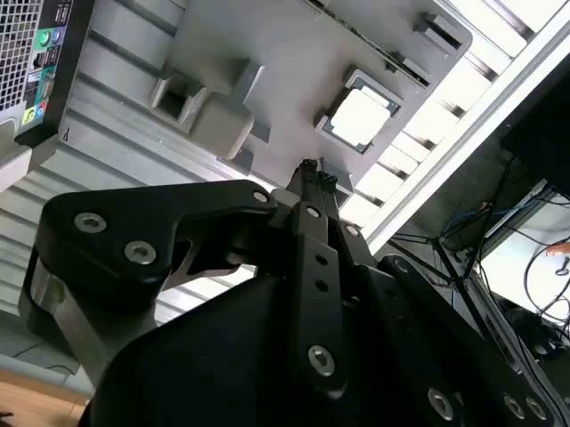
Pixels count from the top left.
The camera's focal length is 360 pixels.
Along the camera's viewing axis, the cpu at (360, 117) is 0.317m out.
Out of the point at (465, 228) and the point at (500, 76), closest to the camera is the point at (500, 76).
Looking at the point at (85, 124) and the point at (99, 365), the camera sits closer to the point at (99, 365).
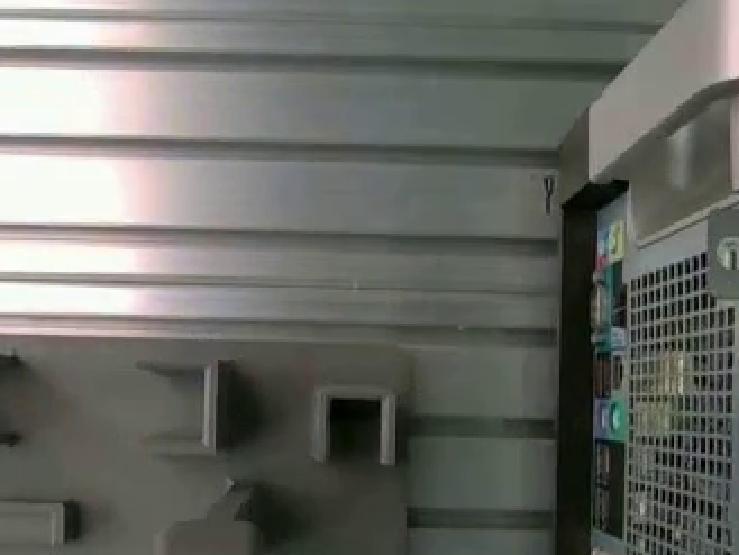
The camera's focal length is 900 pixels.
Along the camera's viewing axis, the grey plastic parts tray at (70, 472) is 0.370m out.
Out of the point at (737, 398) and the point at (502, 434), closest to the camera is the point at (737, 398).
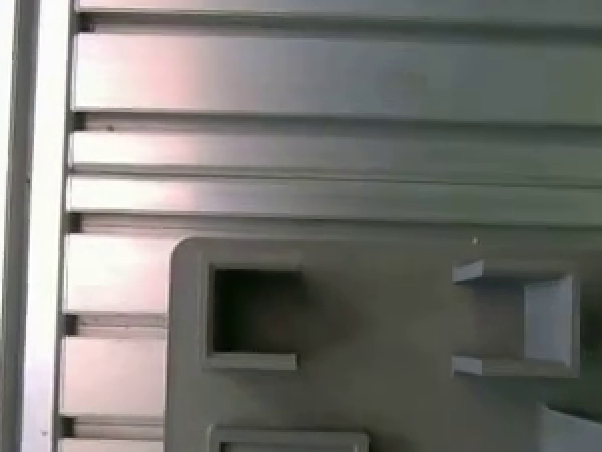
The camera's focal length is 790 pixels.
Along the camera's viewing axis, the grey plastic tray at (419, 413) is 0.297m out.
